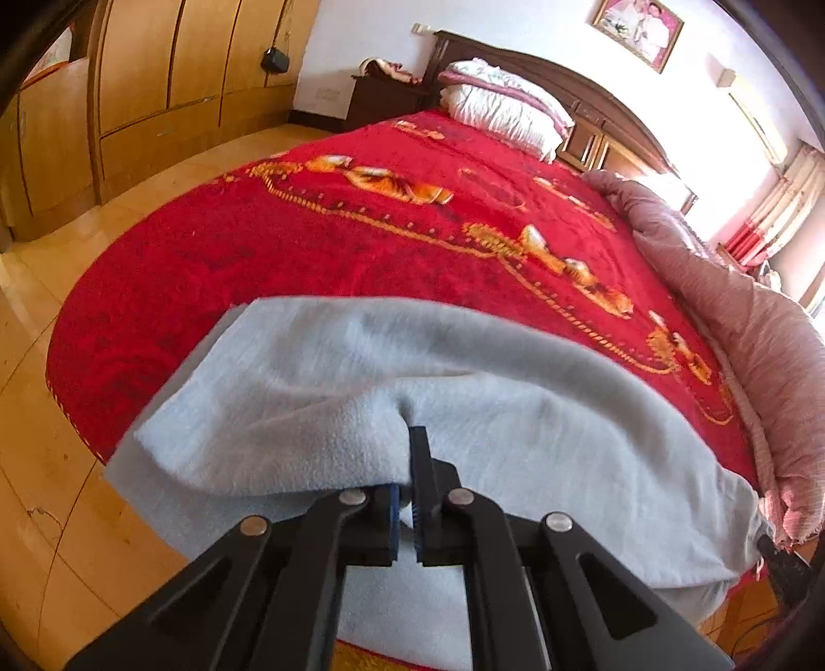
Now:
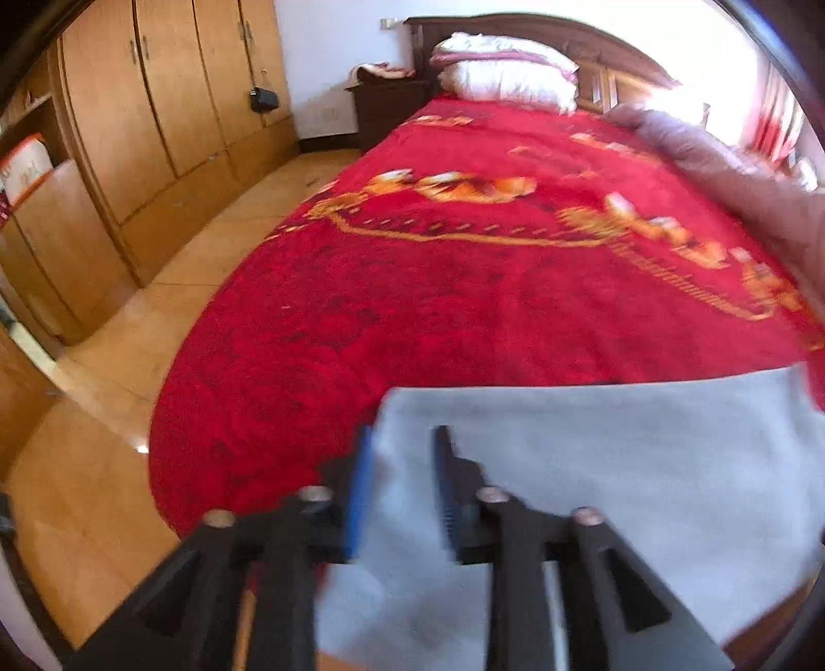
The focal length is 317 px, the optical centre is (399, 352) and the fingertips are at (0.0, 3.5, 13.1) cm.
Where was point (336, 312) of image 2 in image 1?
[225, 243]
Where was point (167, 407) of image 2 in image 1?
[80, 286]
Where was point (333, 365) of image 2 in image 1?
[203, 278]
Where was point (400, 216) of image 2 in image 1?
[315, 189]
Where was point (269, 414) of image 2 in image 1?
[145, 299]
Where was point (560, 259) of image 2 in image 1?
[434, 254]
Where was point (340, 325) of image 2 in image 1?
[222, 253]
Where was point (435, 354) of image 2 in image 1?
[279, 288]
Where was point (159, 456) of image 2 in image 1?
[61, 320]
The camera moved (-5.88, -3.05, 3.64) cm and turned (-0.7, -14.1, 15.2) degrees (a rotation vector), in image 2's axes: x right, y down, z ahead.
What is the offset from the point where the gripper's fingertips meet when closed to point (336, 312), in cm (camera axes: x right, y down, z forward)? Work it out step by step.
In image 1: (225, 243)
Lens distortion: too large to triangulate
Estimated depth ≈ 20.7 cm
Right of the camera = (x − centre x) × depth ÷ focal length = (336 − 399) × 20.7 ÷ 317 = -4.1 cm
Down from the camera = (y − centre y) × depth ÷ focal length = (312 − 352) × 20.7 ÷ 317 = -2.6 cm
Offset = (right, down, depth) − fingertips = (-4.1, -2.6, 20.7) − (0.0, 3.5, 13.1) = (-4.1, -6.1, 7.6) cm
Is that point where the fingertips would close? no
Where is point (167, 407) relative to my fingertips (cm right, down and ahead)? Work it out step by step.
In image 1: (80, 286)
Lens distortion: too large to triangulate
Estimated depth ≈ 17.8 cm
Right of the camera ≈ -16.5 cm
Down from the camera ≈ 3.9 cm
Offset = (right, down, depth) − fingertips = (-16.5, 3.9, 17.8) − (0.0, 3.5, 13.1) = (-16.5, 0.4, 4.7) cm
Is that point where the fingertips would close? no
